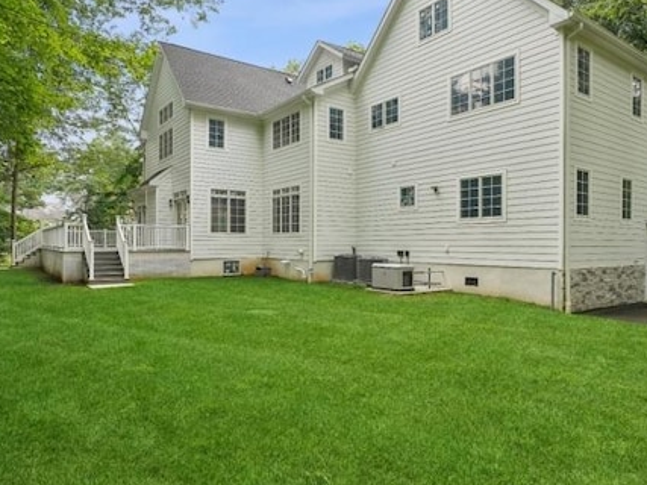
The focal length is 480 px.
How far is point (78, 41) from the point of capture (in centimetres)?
747

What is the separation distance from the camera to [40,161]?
924 inches

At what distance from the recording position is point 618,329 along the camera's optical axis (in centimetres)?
787

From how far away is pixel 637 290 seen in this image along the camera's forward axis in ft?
39.5

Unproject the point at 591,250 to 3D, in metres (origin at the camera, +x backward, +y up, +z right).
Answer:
(-10.66, -0.18, 6.02)

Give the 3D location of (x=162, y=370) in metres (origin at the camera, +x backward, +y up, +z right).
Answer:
(-5.74, -1.51, -1.90)

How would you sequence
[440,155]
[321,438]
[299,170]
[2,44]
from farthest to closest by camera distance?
1. [299,170]
2. [440,155]
3. [2,44]
4. [321,438]

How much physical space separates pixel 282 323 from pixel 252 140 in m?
10.8

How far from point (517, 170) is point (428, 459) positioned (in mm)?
8665

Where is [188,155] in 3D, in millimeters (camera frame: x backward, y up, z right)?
(-16331, 3004, -4621)

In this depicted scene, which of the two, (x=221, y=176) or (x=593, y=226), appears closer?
(x=593, y=226)

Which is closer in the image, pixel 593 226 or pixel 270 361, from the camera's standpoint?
pixel 270 361

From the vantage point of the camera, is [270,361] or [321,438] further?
[270,361]

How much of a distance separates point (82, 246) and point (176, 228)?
290cm

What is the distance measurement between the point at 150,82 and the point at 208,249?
8.63 meters

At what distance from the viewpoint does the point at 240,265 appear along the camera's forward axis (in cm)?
1718

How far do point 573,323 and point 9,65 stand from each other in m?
8.93

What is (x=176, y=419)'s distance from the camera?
4412 mm

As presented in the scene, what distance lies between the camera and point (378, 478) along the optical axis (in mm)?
3419

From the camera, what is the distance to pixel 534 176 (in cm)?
1043

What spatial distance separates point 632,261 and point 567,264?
3.31 m

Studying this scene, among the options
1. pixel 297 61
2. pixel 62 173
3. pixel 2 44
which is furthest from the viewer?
pixel 297 61

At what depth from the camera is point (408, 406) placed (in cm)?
464
